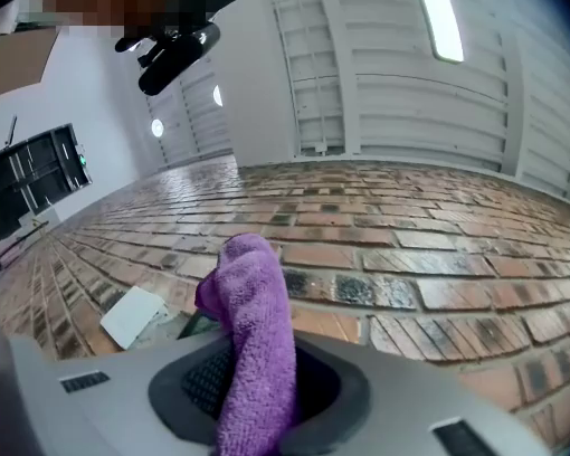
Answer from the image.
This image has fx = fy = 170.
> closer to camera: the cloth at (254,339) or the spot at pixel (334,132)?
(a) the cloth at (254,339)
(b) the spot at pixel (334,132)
(a)
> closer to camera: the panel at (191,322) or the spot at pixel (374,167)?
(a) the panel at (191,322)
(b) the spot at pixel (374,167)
(a)
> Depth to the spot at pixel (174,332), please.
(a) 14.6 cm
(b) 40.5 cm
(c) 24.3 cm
(a)
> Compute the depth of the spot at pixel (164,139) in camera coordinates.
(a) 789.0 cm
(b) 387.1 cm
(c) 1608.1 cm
(b)
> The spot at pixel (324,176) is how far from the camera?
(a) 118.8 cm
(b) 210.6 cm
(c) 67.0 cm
(c)
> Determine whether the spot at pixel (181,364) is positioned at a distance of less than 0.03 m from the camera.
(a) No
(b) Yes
(a)
